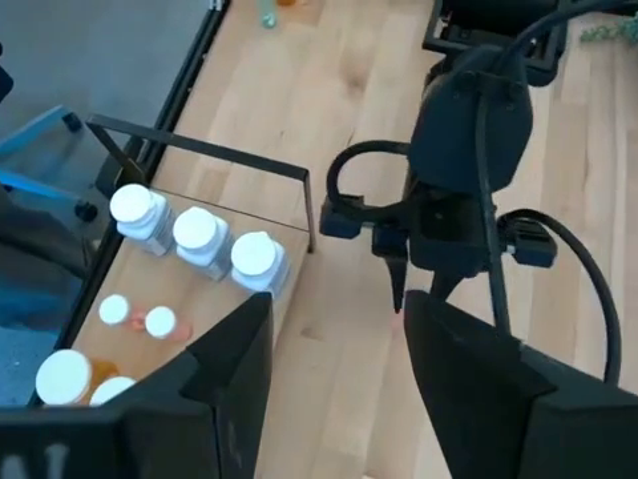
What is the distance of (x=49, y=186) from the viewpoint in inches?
54.17

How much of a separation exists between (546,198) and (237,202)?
37.3 cm

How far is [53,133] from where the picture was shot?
5.104 feet

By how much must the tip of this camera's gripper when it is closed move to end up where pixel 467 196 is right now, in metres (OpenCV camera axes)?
(0.092, -0.047, 0.183)

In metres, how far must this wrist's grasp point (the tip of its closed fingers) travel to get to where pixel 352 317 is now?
0.38

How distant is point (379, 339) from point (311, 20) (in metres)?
0.47

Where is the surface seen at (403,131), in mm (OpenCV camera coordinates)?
(109, -140, 565)

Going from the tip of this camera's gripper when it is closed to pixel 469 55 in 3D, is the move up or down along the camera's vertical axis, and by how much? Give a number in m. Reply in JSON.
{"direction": "up", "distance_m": 0.113}

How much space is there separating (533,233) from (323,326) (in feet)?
0.77

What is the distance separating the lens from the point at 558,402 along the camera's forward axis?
57 millimetres

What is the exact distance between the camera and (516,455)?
2.49 inches

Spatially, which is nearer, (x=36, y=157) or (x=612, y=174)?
(x=612, y=174)

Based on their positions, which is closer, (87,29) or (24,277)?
(24,277)

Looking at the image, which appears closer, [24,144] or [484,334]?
[484,334]

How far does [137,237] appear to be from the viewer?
0.41m

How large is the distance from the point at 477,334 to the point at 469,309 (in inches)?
16.76

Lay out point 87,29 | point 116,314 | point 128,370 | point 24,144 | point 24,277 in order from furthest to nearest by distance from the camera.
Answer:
point 87,29
point 24,144
point 24,277
point 128,370
point 116,314

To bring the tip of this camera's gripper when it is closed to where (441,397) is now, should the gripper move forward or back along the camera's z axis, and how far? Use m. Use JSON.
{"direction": "back", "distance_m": 0.023}

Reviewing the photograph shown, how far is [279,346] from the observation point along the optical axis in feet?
1.55

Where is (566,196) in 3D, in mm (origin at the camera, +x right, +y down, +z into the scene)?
(295, -51, 525)

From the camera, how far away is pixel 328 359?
1.527 feet

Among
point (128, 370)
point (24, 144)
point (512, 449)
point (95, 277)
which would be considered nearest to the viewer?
point (512, 449)

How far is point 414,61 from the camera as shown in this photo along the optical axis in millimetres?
604

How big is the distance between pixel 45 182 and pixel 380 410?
1503 millimetres

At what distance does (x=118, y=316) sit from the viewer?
0.38m

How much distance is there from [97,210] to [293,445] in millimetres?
1273

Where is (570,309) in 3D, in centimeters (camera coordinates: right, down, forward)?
(27.3, 7.6, 47.7)
